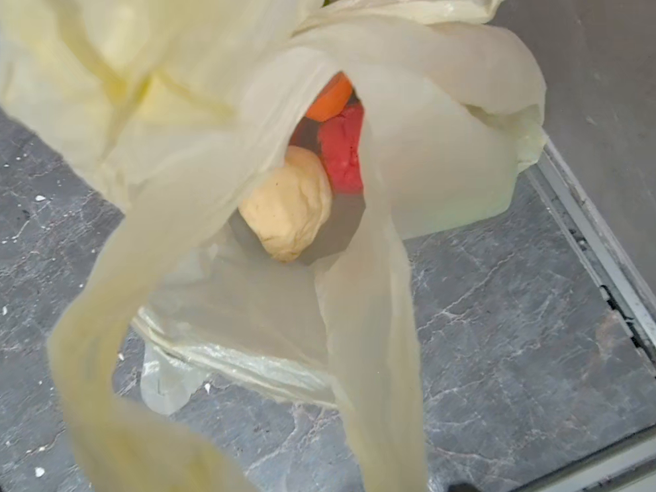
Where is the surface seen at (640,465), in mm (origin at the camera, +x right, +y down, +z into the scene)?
(217, 149, 382)

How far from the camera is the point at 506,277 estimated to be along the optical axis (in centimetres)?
39.5

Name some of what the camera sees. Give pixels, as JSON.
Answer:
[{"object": "plastic bag", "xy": [167, 22]}]

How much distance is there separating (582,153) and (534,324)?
154 millimetres

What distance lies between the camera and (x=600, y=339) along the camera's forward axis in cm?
39.5

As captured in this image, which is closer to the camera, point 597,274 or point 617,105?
point 617,105

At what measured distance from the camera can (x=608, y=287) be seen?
1.501ft

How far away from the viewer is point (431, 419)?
0.37m

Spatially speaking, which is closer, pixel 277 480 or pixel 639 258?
pixel 277 480

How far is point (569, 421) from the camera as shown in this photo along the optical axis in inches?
14.94

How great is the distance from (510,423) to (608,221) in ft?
0.65

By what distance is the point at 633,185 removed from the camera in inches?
16.46

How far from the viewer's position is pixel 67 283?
0.36 m

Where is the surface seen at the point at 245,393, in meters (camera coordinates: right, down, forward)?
(-0.070, 0.113, 0.356)

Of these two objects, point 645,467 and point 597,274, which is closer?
point 645,467

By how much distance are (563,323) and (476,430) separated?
0.10m

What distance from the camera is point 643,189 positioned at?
414 millimetres

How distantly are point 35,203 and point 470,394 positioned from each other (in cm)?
40.6
